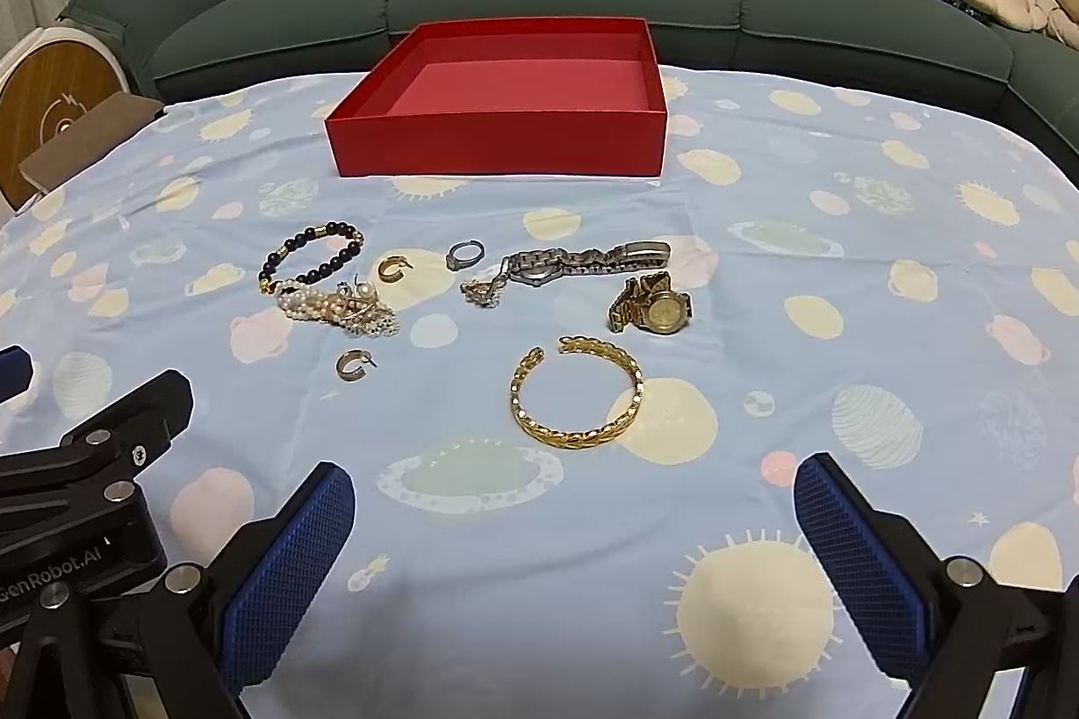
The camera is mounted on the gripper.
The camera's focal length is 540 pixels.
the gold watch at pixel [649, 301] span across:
40 mm
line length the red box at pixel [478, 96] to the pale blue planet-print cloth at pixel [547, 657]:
451 mm
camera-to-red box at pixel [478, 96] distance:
472 mm
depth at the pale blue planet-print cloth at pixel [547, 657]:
159 mm
